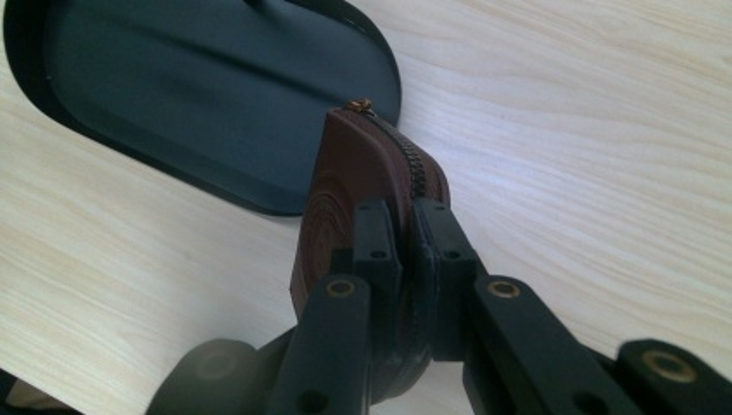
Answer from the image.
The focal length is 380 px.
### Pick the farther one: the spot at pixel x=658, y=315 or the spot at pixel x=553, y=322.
My answer is the spot at pixel x=658, y=315.

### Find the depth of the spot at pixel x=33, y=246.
Maybe 29.8 cm.

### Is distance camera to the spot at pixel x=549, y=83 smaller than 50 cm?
Yes

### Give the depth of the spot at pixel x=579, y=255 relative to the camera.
About 25.7 cm.

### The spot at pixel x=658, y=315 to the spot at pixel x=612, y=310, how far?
Around 3.0 cm.

